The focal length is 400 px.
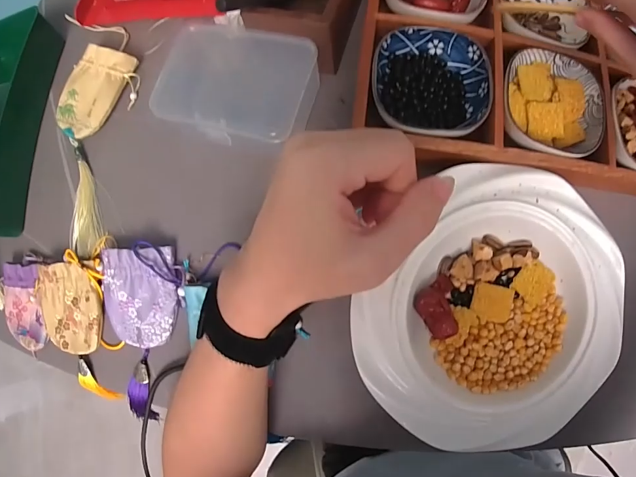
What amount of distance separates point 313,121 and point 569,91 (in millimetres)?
224

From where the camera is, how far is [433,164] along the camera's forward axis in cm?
27.8

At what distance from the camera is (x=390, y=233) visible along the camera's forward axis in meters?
0.18

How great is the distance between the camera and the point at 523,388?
0.27m

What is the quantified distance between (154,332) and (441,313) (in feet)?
0.78

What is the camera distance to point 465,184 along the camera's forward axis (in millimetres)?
274

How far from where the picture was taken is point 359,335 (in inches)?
10.78

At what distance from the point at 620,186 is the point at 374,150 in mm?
230

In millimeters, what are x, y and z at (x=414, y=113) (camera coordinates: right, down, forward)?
(74, -97, 296)

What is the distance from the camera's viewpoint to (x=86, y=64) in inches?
13.30

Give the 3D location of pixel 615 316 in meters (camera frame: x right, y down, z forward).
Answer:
(0.232, 0.066, 0.250)

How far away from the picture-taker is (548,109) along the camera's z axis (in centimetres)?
27.6

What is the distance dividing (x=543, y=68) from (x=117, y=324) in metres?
0.43

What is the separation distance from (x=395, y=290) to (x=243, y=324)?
0.359ft

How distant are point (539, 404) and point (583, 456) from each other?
112.4 cm

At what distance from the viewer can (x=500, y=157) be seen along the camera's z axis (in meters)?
0.27

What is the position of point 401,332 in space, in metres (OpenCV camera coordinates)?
(0.057, 0.066, 0.271)

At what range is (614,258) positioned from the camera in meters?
0.25
